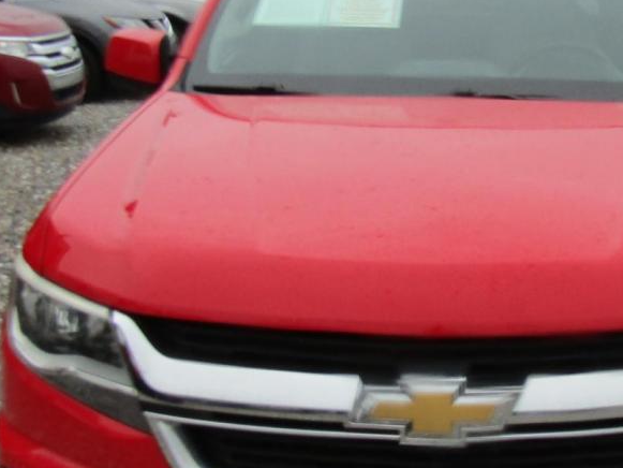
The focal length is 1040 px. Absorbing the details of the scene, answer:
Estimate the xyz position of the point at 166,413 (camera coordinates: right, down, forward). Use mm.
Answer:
(-234, 298, 1793)

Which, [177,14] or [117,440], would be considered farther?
[177,14]

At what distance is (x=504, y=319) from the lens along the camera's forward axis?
167cm

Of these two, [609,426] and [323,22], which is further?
[323,22]

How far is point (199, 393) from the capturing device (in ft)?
5.78

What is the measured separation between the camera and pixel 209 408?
1762 millimetres

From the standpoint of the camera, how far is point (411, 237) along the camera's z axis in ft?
6.01

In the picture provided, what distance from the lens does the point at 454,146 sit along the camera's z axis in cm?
225

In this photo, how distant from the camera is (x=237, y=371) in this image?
5.76ft

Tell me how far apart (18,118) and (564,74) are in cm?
629

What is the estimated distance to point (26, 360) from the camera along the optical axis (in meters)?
2.01

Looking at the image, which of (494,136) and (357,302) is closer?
(357,302)

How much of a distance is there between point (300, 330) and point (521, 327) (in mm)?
360

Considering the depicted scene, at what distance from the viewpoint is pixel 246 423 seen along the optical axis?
5.77 ft

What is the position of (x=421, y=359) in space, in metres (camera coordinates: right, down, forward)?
(0.18, 0.21, 1.71)

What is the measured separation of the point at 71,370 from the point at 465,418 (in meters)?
0.70

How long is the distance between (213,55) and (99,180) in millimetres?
823

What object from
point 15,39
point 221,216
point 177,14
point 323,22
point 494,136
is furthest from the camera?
point 177,14

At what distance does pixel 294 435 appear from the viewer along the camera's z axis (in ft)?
5.70

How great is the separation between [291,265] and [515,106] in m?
1.01

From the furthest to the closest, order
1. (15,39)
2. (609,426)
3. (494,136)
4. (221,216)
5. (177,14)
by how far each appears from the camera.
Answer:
(177,14)
(15,39)
(494,136)
(221,216)
(609,426)

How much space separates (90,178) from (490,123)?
0.89 m

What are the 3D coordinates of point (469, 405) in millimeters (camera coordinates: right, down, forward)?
(255, 278, 1672)
